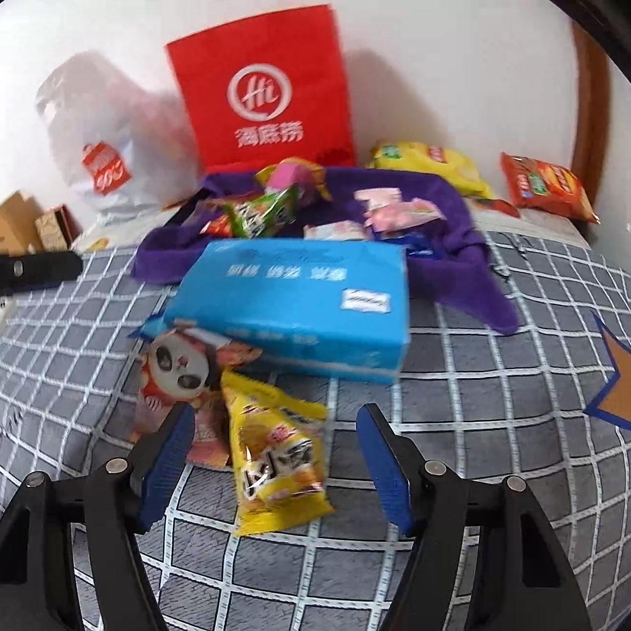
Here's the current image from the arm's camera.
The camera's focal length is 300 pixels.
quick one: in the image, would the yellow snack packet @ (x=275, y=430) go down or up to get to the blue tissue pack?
up
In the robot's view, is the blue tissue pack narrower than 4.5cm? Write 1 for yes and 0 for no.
0
